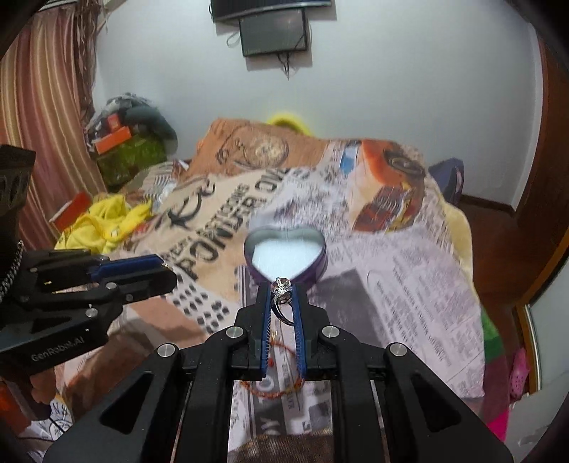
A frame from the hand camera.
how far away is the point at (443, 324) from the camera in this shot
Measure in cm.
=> 17.4 cm
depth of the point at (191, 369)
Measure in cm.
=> 6.1 cm
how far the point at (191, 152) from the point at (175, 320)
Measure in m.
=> 1.695 m
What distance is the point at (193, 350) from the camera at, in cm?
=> 6.9 cm
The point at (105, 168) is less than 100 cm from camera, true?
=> No
